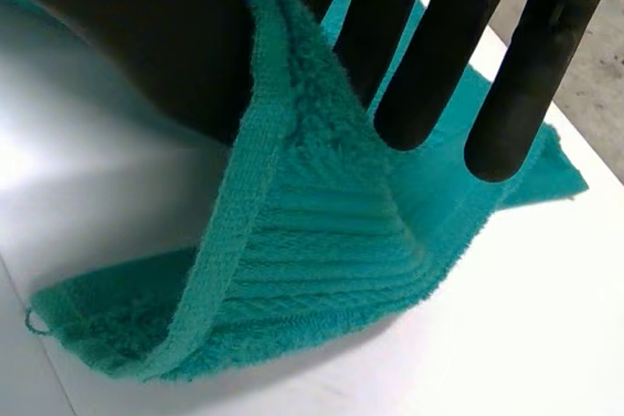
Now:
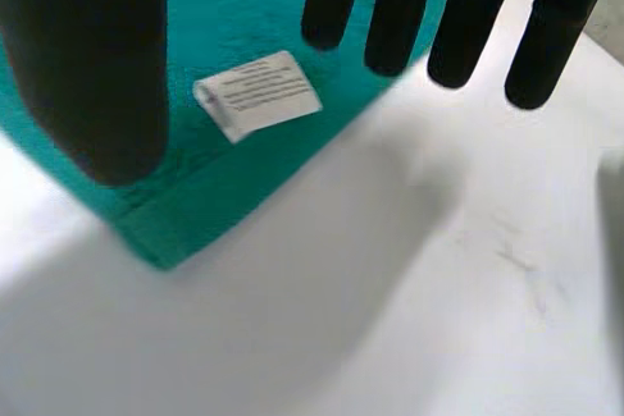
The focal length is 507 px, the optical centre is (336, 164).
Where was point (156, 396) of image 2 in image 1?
out of view
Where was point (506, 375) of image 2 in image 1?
out of view
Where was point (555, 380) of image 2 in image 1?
out of view
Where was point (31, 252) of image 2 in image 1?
out of view
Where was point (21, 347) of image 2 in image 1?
out of view
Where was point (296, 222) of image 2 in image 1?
out of view
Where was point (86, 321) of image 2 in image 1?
out of view
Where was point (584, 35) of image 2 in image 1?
out of view
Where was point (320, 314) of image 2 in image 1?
out of view
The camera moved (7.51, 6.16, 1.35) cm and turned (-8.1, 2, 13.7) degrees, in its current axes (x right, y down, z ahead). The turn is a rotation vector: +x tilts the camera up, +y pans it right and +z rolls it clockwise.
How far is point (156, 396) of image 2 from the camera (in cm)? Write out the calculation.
Match in image 1: out of view, so can't triangulate
Depth: about 11.3 cm
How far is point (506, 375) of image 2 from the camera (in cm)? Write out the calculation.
Match in image 1: out of view, so can't triangulate
Depth: about 16.4 cm
